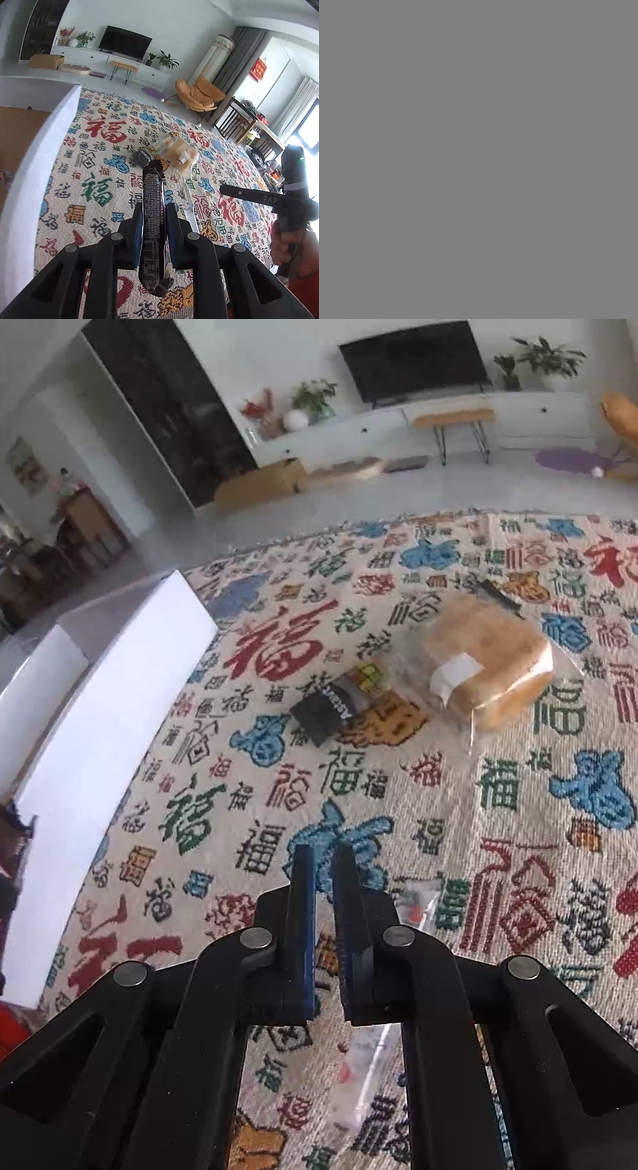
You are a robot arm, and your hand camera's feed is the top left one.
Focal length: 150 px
Prompt: I'm wondering how far the dark chocolate bar at column 152, row 221 is from the patterned cloth at column 103, row 196. No need to be exact.
Response: 0.19 m.

Prompt: How far from the camera would you say the dark chocolate bar at column 152, row 221 is? No need to be exact.
Response: 0.10 m.

Prompt: i need the depth for the patterned cloth at column 103, row 196
No need to be exact.
Response: 0.26 m.

Prompt: From the camera's point of view, how much farther is the point at column 181, row 183 than the white box at column 29, row 172? No need to be exact.
Response: 0.25 m.

